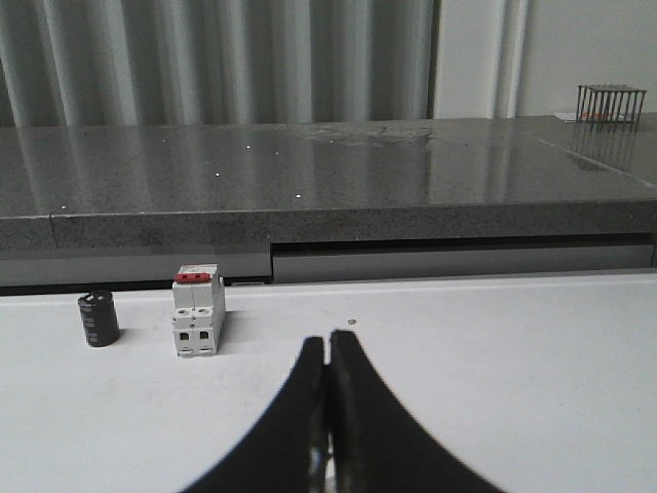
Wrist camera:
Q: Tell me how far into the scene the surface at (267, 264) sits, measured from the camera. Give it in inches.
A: The depth is 23.5 in.
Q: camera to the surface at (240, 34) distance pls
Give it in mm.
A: I'd estimate 1010 mm.
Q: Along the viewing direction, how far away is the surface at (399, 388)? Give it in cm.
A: I'd estimate 42.5 cm.
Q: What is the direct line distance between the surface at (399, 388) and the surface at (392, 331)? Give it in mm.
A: roughly 87 mm
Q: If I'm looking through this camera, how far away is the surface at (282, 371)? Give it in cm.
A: Somewhere near 44.8 cm.
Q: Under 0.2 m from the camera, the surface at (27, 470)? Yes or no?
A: No
